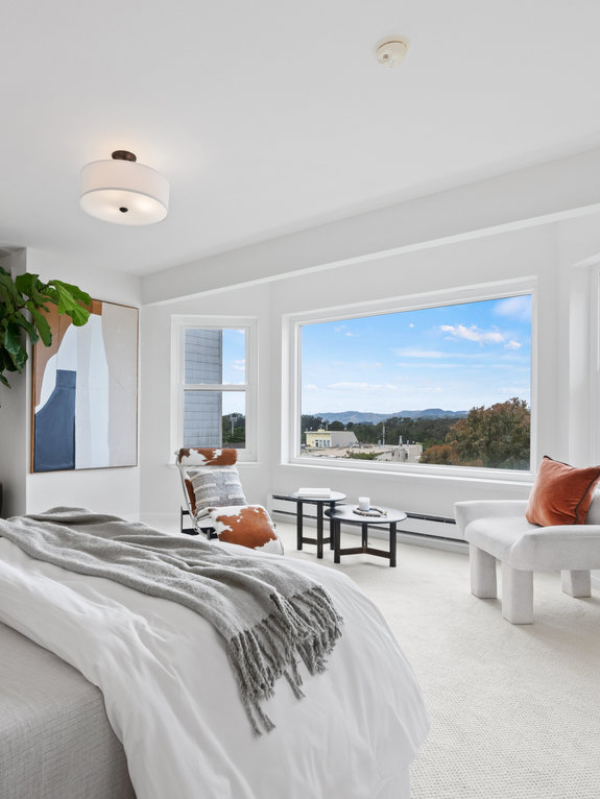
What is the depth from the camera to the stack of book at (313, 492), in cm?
443.8
